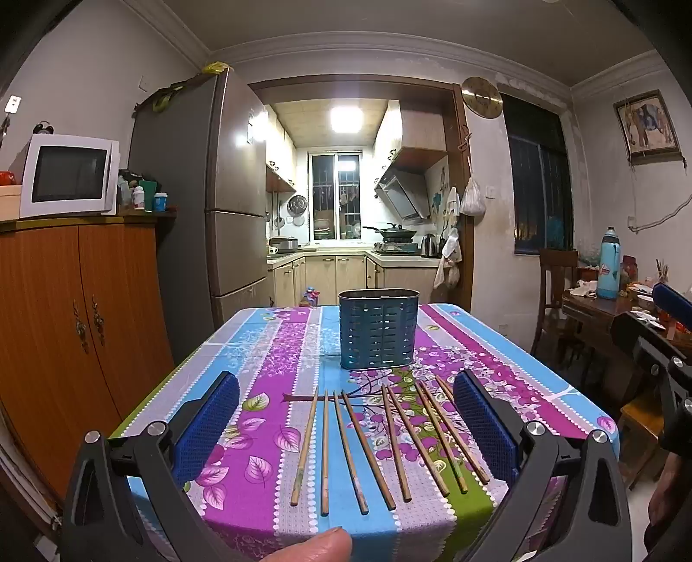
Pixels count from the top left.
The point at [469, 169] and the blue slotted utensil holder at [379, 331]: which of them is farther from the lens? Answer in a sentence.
The point at [469, 169] is further away.
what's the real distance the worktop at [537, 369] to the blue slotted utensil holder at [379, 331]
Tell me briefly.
About 1.1 feet apart.
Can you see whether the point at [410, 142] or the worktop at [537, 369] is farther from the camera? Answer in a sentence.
The point at [410, 142] is farther.
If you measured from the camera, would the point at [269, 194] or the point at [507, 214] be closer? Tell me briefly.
Looks like the point at [507, 214].
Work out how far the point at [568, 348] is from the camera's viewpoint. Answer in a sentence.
The depth is 4.7 feet.
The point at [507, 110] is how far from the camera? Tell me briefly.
About 4.8 feet from the camera.
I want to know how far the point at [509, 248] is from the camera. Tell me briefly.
5.2 feet.
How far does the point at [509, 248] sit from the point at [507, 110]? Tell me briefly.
Somewhere around 3.9 feet.
